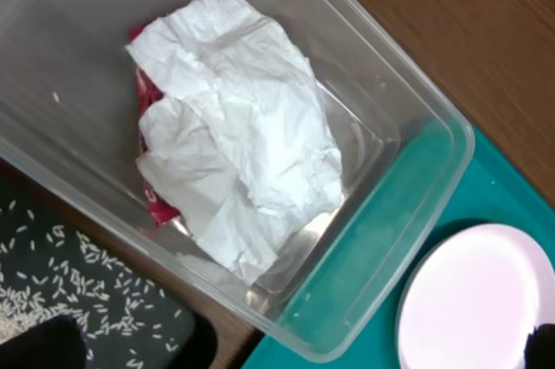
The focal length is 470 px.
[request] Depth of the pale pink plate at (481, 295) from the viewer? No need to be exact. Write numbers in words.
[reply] four hundred forty-five millimetres
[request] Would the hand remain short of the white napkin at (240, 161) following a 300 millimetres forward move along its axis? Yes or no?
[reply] no
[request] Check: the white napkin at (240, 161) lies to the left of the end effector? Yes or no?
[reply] yes
